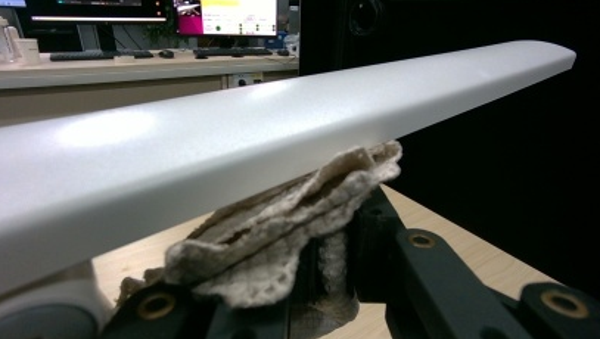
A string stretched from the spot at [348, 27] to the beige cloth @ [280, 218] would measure 1539 millimeters.
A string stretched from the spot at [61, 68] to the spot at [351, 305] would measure 1605 millimeters.
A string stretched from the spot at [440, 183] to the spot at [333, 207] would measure 1319 millimeters.
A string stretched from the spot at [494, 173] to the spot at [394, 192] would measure 639 millimeters.
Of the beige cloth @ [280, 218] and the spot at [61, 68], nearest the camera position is the beige cloth @ [280, 218].
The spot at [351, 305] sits 86 millimeters from the camera.
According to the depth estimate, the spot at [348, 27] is 1439 millimeters from the camera.
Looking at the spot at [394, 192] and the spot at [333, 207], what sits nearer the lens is the spot at [333, 207].
